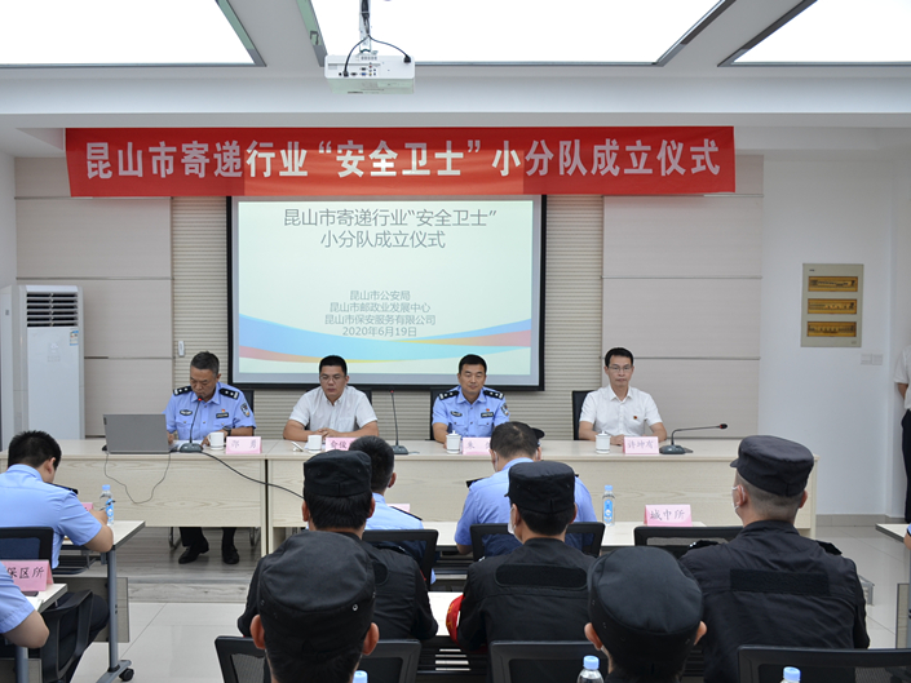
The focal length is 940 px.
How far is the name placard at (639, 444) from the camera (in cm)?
585.1
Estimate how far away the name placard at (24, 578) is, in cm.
343.6
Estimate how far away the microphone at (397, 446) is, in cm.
565.6
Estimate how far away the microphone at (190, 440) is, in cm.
572.2
